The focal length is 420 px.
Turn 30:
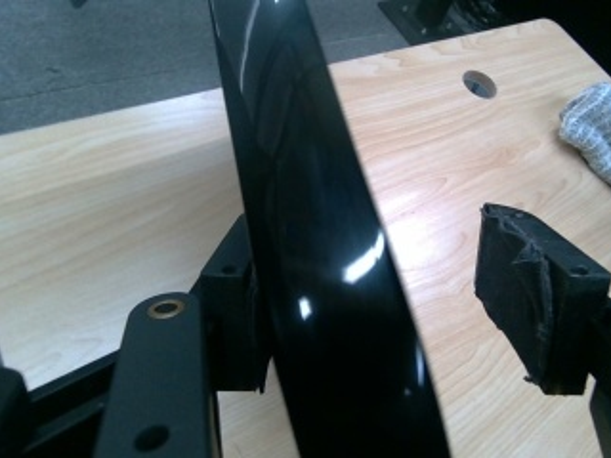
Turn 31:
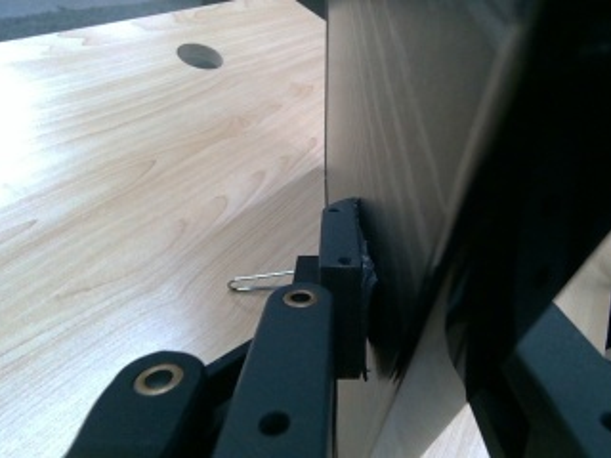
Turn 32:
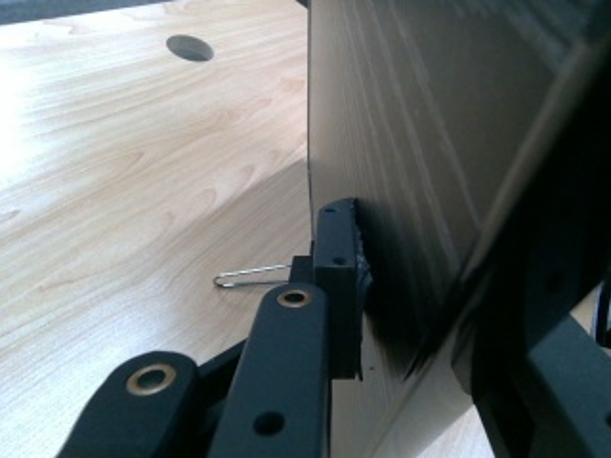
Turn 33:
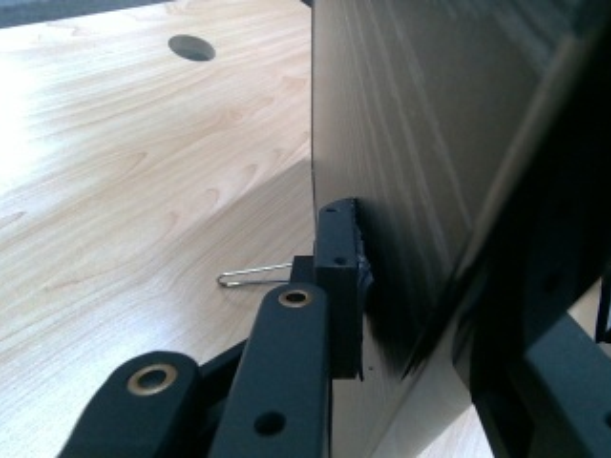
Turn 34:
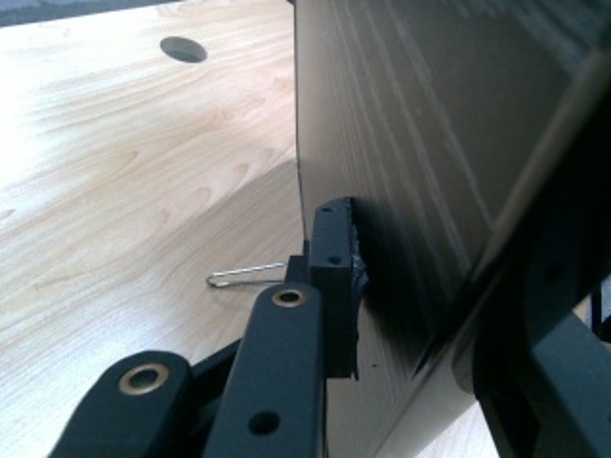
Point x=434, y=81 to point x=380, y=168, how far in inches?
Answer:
Approximately 1.2 in.
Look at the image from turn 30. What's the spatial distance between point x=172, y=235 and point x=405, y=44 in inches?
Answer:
Estimated: 57.6 in.
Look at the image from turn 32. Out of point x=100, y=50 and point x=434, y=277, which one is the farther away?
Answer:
It's point x=100, y=50.
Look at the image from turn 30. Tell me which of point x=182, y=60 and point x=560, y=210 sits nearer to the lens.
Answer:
Closer: point x=560, y=210
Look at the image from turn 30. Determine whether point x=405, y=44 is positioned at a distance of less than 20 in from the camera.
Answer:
No.
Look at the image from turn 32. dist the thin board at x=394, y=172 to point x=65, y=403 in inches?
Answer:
Somewhere around 9.1 in.
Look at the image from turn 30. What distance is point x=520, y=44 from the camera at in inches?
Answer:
The camera is 22.9 in from point x=520, y=44.
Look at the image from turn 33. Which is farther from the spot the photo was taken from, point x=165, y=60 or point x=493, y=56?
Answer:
The more distant is point x=165, y=60.
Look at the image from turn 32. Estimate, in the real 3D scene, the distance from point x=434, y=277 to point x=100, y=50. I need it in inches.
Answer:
Roughly 17.8 in in a straight line.
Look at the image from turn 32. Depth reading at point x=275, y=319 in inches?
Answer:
Looks like 2.8 in.
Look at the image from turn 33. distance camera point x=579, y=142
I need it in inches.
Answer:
That's 1.4 in.
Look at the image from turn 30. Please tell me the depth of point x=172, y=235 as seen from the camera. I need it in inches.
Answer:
The depth is 13.6 in.
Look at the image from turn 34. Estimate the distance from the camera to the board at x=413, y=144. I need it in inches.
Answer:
I'd say 2.6 in.
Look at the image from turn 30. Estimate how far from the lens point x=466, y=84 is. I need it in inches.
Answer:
20.2 in.
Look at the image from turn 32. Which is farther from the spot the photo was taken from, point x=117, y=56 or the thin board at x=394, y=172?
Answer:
I think point x=117, y=56.
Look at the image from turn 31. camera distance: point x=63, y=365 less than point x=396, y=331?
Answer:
No.
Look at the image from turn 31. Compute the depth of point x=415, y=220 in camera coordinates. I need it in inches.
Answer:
Maybe 2.4 in.
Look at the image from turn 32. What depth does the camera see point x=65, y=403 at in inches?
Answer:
Roughly 9.0 in.
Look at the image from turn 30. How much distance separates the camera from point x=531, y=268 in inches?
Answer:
That's 3.0 in.
